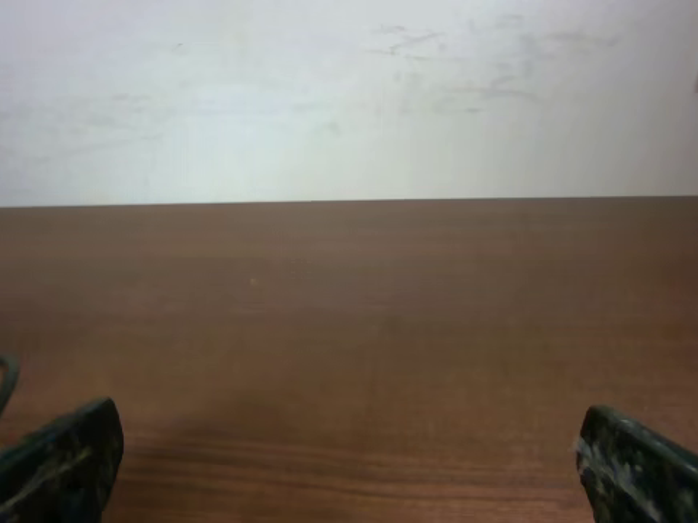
Depth of point (x=516, y=331) from the viewer?
37.7 cm
Estimate how far from the lens point (x=404, y=333) is.
38.6 cm
how far away is point (x=432, y=262) from the camera in this shot
48.1 cm
What is the distance between the camera and point (x=674, y=352)?
34.6 cm
